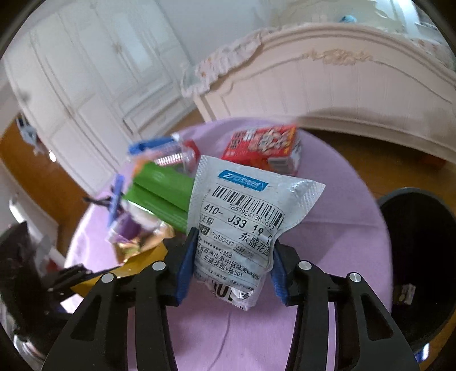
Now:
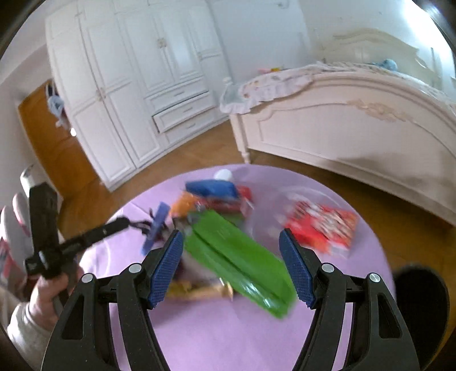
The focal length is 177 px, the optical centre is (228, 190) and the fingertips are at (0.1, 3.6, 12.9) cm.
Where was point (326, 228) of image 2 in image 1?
[263, 146]
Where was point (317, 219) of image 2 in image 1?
[252, 142]
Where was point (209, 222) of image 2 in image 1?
[146, 170]
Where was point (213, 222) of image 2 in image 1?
[149, 170]
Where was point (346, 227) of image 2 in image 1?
[284, 138]
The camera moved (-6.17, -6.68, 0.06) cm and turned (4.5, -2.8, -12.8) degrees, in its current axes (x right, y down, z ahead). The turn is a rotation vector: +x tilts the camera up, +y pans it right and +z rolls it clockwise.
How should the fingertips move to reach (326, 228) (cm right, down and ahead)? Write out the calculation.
Same point in image 1: (263, 146)
Lens distortion: too large to triangulate
Depth by eye ~ 18.2 cm
Right of the camera ~ 11.5 cm
Down from the camera ~ 4.5 cm
Offset = (right, down, depth) - fingertips = (11.5, 4.5, 18.2) - (0.1, 3.6, 12.9) = (11.4, 0.9, 5.3) cm
Is that point where the fingertips would close? no
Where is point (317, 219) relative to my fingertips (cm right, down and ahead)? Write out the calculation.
Same point in image 1: (252, 142)
Lens distortion: too large to triangulate
Depth by eye ~ 19.6 cm
Right of the camera ~ 10.8 cm
Down from the camera ~ 3.6 cm
Offset = (right, down, depth) - fingertips = (10.8, 3.6, 19.6) - (0.1, 3.6, 12.9) = (10.7, 0.0, 6.7) cm
Is that point where the fingertips would close? no
